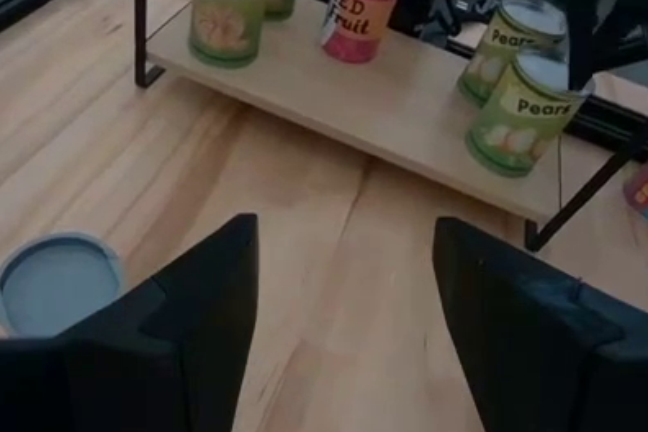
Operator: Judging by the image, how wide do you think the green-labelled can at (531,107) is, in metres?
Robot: Something like 0.064 metres.
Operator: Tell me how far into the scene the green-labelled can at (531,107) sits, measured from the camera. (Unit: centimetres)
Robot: Around 42.5 centimetres.
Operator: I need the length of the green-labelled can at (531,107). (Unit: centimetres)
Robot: 10.7 centimetres.
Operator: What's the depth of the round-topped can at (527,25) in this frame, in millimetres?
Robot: Somewhere near 479 millimetres.
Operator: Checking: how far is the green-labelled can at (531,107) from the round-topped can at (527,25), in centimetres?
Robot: About 9.8 centimetres apart.
